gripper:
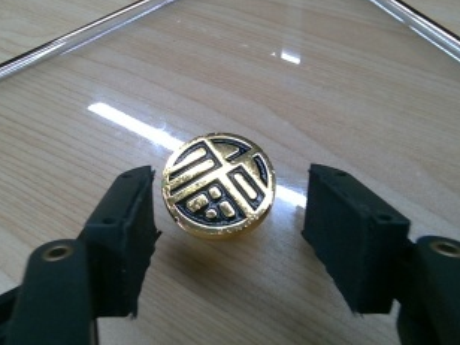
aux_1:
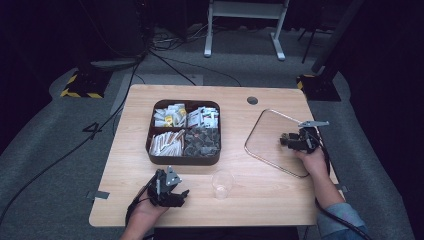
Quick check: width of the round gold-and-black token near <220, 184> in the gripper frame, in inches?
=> 1.2in
